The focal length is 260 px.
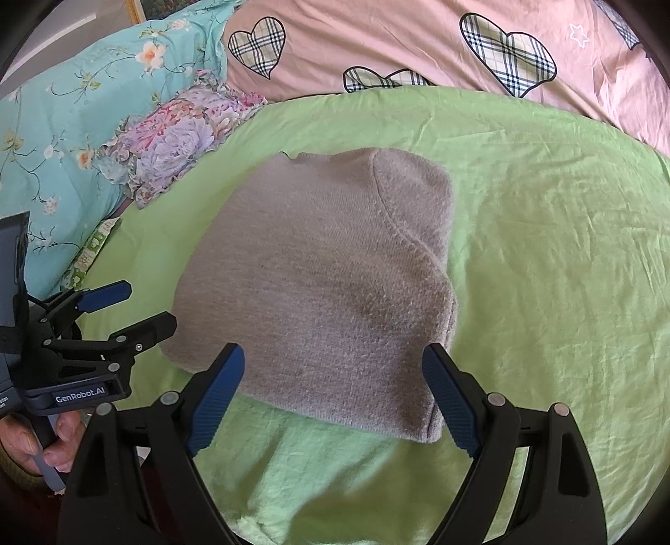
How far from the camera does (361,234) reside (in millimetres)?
194

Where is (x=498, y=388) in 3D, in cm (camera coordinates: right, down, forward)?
(11.0, 7.3, 13.4)

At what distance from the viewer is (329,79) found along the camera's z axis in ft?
1.575

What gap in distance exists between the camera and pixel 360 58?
1.337ft

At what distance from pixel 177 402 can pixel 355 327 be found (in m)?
0.109

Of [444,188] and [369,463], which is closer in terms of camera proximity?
[369,463]

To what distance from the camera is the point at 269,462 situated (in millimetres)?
143

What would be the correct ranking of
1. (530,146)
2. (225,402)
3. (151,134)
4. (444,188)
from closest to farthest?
(225,402) → (444,188) → (530,146) → (151,134)

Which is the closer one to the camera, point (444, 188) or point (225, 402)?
point (225, 402)

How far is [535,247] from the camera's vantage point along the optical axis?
0.632ft

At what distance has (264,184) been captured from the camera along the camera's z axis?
0.835 feet

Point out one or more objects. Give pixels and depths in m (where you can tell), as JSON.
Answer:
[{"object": "green sheet", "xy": [544, 260], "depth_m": 0.179}, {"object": "turquoise flowered quilt", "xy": [63, 125]}]

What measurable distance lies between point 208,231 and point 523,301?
0.284 m

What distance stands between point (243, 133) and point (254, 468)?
64.0 cm

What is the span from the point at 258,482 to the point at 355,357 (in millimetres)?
117

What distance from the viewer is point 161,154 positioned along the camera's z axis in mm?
463

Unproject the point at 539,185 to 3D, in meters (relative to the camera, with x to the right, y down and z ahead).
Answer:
(0.268, -0.121, 0.239)

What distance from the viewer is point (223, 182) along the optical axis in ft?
1.353
